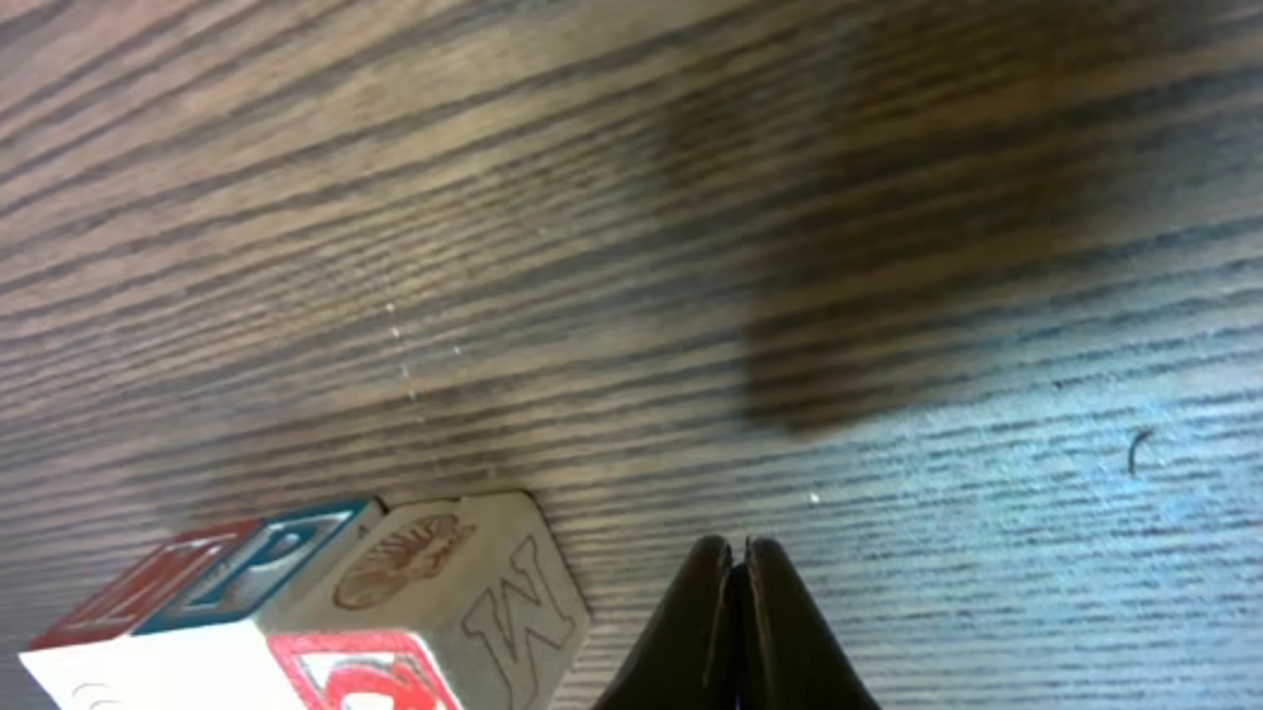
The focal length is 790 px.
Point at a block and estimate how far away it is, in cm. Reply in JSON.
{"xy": [433, 636], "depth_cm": 10.2}
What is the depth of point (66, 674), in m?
0.131
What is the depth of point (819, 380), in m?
0.105
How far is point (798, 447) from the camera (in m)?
0.110
